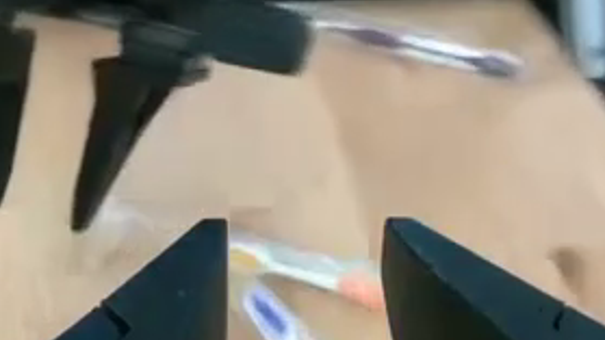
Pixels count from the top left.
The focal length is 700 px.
70 centimeters — is the spot at (515, 228) closer than that to the camera?
Answer: yes
69 centimeters — is the spot at (423, 152) closer than that to the camera?
Answer: yes
40 centimeters — is the spot at (144, 76) closer than that to the camera?
Answer: yes
40 centimeters — is the spot at (126, 48) closer than that to the camera?
Answer: yes
61 centimeters — is the spot at (569, 157) closer than that to the camera?
Answer: yes
90 centimeters — is the spot at (79, 72) closer than that to the camera?
Answer: yes
Quick one: depth of the spot at (374, 113)?
Answer: Estimated at 45.1 centimeters.
Estimate the distance that separates the spot at (144, 76) and the spot at (515, 228).
Answer: That's roughly 24.0 centimeters.
